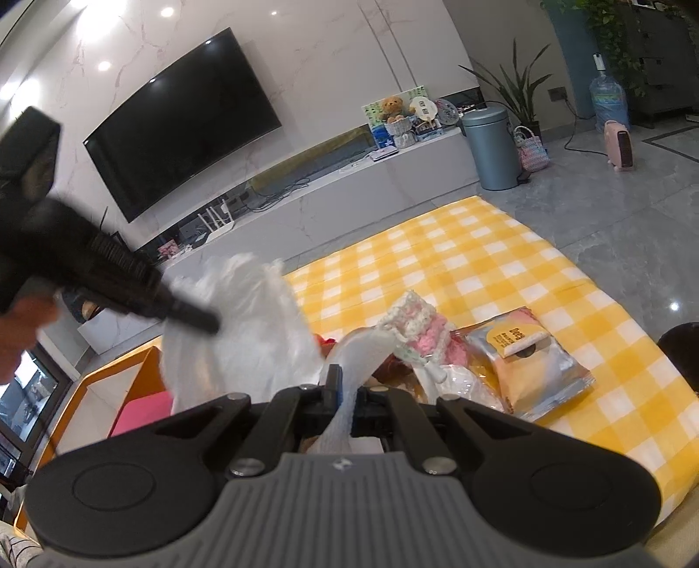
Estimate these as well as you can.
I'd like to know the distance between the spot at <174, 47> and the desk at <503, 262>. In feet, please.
Around 7.0 feet.
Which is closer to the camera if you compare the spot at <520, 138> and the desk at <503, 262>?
The desk at <503, 262>.
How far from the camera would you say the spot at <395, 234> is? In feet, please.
Around 1.9 feet.
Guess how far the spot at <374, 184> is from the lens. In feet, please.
Around 5.4 feet.
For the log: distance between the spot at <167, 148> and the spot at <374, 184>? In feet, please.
Around 4.1 feet.
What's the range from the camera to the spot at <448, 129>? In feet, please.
Around 5.3 feet.
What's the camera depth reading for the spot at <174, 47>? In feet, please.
Around 4.3 feet.
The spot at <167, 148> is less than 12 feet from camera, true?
Yes.
